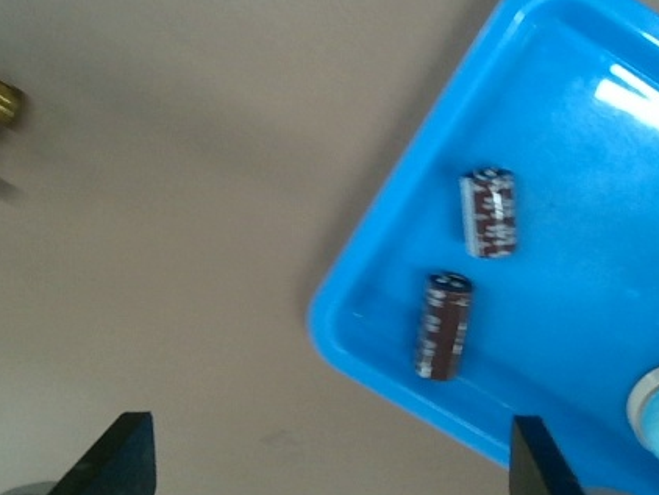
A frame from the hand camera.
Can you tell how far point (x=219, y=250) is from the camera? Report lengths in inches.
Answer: 15.7 in.
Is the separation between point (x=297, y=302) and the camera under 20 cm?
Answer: No.
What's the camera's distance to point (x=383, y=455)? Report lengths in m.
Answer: 0.430 m.
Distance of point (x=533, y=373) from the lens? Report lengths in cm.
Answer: 38.8 cm.
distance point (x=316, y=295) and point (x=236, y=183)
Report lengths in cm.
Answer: 8.7 cm.
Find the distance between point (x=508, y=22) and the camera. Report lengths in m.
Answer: 0.296 m.
